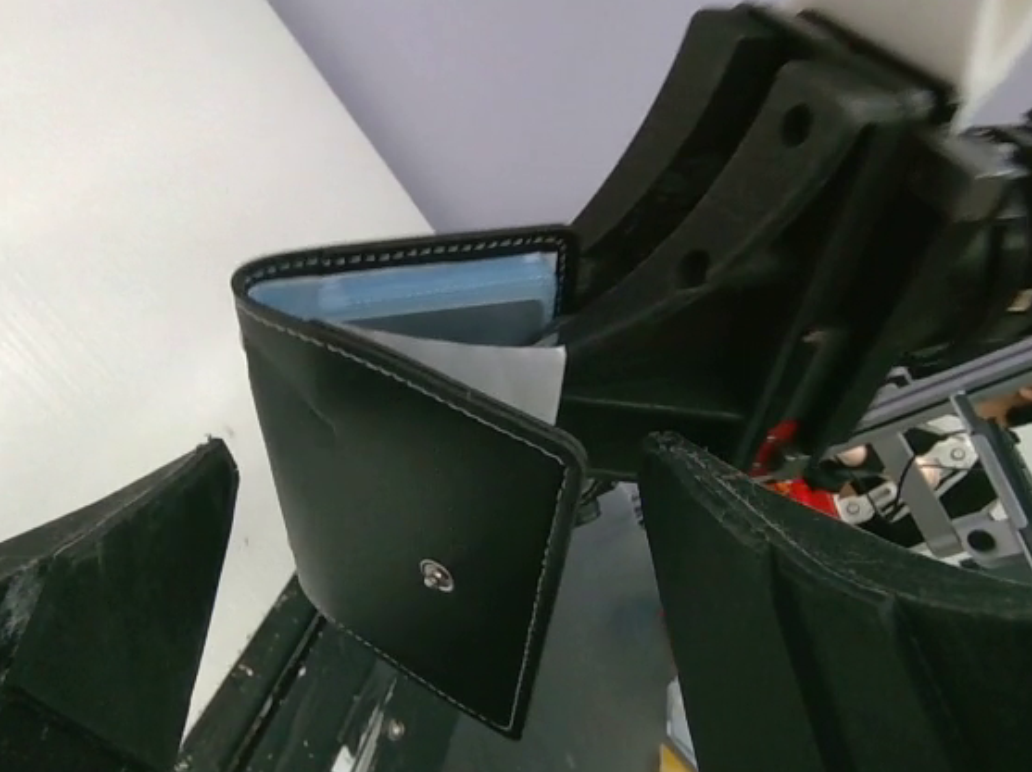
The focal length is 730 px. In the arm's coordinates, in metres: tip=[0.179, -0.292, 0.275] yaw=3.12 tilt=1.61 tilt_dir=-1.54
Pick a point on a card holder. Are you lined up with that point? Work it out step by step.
Card holder: at (408, 387)
Where the gripper would land if lowered straight down: (312, 516)
Gap right in the picture ≈ -0.027 m, ignoring height (the point only appears right of the landing spot because of the viewpoint)
Gap up in the picture ≈ -0.012 m, ignoring height (the point only appears above the landing spot because of the viewpoint)
Picture right, in the arm's axes = (cos(yaw), sin(yaw)) = (cos(3.12), sin(3.12)) = (-1.000, 0.022)
Picture up, in the arm's axes = (-sin(yaw), cos(yaw)) = (-0.022, -1.000)
Move = gap right × picture right + gap up × picture up = -0.027 × (-1.000, 0.022) + (-0.012) × (-0.022, -1.000) = (0.027, 0.011) m
New position = tip + move = (0.179, -0.292) + (0.027, 0.011) = (0.206, -0.281) m
Distance to move = √(0.027² + 0.011²) = 0.029 m
Lined up (within 0.02 m)? 0.029 ≥ 0.02, so no
